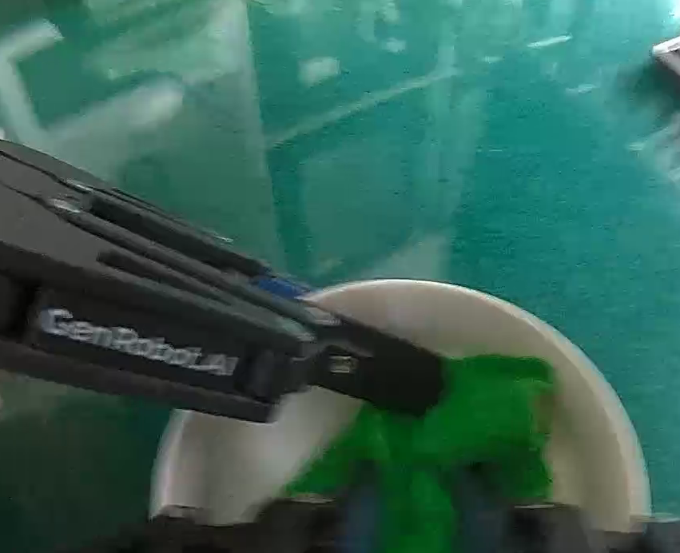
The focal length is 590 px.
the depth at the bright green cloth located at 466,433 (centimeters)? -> 13.2 centimeters
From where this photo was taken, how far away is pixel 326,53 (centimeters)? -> 30.8 centimeters
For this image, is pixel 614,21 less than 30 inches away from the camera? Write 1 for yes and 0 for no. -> 1
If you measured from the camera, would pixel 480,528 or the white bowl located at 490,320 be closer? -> pixel 480,528
